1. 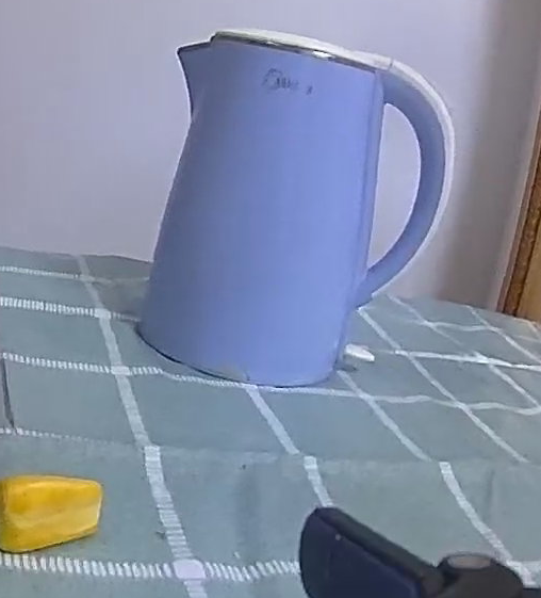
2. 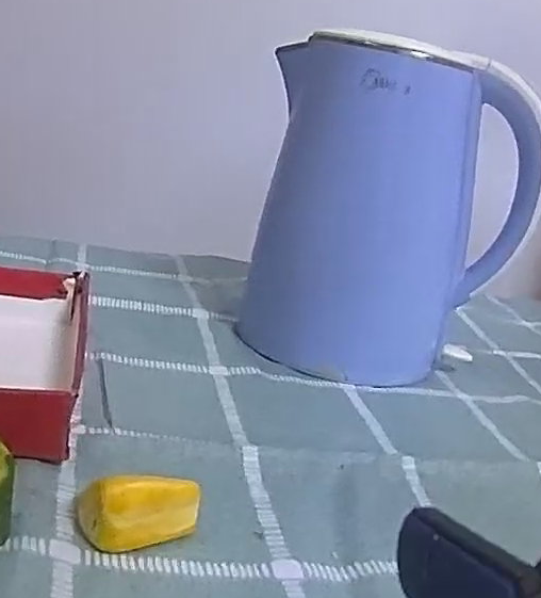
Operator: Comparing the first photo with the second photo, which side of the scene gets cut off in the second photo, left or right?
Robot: Right.
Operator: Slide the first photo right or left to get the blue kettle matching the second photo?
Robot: Right.
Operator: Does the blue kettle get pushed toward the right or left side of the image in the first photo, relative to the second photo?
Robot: Left.
